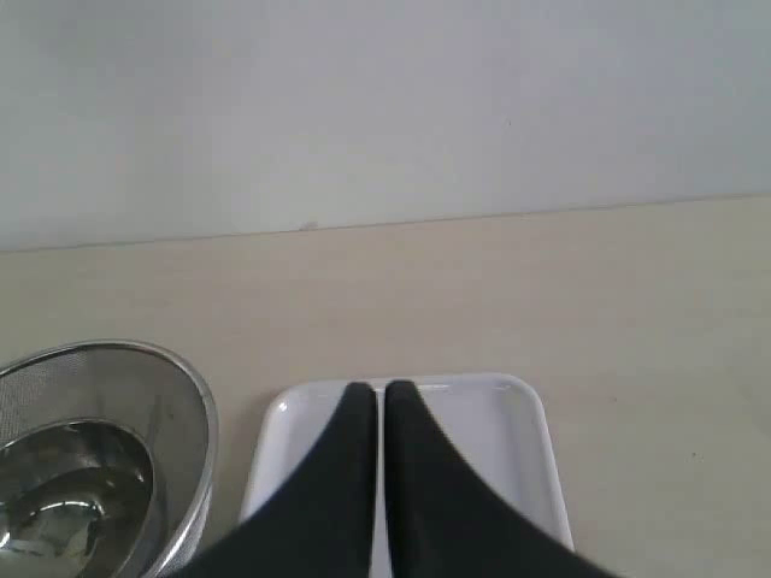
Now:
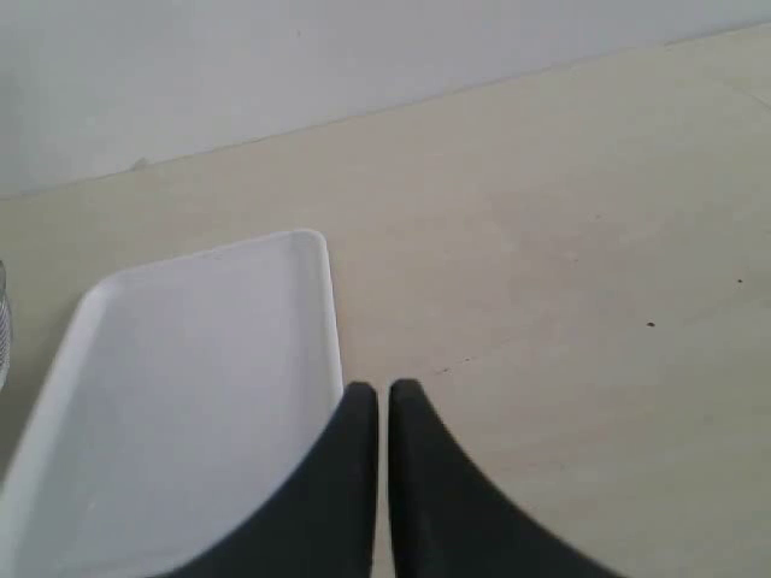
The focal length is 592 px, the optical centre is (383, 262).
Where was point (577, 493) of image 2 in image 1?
out of view
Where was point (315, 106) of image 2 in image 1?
[509, 196]
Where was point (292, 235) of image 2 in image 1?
[498, 380]
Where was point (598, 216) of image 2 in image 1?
out of view
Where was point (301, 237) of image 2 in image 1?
[510, 386]
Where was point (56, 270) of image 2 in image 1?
[234, 358]
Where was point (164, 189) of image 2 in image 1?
[340, 268]
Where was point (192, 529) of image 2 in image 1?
out of view
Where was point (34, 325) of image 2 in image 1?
[216, 434]
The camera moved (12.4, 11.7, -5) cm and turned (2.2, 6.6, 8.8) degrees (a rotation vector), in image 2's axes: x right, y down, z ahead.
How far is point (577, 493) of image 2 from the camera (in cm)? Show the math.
Match in image 1: out of view, so can't triangulate
Depth by eye ≈ 27.8 cm
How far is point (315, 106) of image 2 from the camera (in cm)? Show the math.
Match in image 1: (509, 196)
Lens distortion: small
Without the rotation = (509, 196) rotated by (-2.2, -6.6, -8.8) degrees = (429, 207)
Disparity in x = 429 - 315 = 114 px
Pixels from centre = 429 - 383 = 46 px
Depth = (focal length · move right - pixels from centre · move ahead) / disparity = (592 · 12.4 - 46 · (-5)) / 114 = (7340.8 - (-230)) / 114 = 7570.8 / 114 = 66.4 cm
